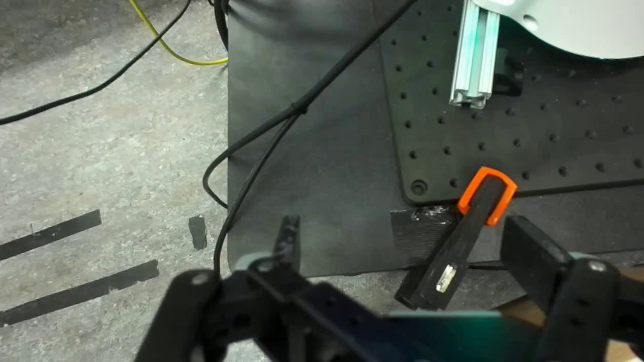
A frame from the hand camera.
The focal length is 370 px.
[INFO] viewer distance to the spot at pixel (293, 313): 0.093 metres
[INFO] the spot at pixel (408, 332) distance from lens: 0.084 metres
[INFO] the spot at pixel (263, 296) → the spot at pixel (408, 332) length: 0.043 metres
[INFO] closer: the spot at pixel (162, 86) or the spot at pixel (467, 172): The spot at pixel (467, 172)
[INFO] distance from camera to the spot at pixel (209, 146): 1.200 metres
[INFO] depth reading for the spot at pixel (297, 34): 0.350 metres
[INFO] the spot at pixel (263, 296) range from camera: 0.108 metres
